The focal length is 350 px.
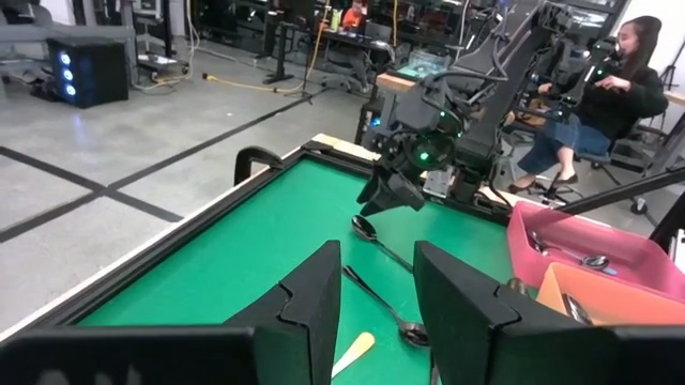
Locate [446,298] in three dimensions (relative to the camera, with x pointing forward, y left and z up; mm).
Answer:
(79, -23, -23)

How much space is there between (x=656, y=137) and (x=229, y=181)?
4.249 m

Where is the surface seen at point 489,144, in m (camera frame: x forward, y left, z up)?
(0.649, -0.270, 0.096)

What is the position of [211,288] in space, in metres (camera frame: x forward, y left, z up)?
(0.419, 0.163, -0.112)

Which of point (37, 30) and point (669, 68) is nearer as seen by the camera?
point (37, 30)

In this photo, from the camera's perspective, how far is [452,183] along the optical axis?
0.785 m

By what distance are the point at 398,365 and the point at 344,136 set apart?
2.991 metres

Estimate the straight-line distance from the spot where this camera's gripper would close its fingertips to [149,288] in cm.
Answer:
38.6

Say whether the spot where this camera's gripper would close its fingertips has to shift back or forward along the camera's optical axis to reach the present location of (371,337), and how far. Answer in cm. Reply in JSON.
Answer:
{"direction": "forward", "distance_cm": 29.1}

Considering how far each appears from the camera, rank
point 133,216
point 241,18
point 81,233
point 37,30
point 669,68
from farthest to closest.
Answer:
point 241,18 → point 669,68 → point 37,30 → point 133,216 → point 81,233

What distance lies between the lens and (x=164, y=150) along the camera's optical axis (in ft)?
7.836

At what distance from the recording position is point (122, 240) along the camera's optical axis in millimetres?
1585

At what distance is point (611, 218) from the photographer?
2.772 meters

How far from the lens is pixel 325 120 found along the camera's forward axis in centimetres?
354.6

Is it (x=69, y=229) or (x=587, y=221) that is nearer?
(x=587, y=221)

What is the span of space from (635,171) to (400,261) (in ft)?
14.882

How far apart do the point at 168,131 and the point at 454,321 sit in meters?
2.988

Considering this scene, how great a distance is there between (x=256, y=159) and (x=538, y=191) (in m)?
2.550

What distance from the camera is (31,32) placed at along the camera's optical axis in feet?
7.977

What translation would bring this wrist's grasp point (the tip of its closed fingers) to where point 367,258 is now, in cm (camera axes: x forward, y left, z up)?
(41.9, -2.3, -7.6)

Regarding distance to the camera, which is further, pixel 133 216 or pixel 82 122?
pixel 82 122

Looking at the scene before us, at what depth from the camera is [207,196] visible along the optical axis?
202.0 cm

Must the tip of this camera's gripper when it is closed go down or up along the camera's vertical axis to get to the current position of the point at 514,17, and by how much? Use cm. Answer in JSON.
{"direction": "up", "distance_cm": 29.9}

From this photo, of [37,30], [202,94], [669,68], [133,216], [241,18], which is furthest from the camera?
[241,18]

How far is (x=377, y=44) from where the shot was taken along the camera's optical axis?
363.9cm

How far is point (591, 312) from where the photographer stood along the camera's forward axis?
506 mm

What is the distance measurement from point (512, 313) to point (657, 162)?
4.683 m
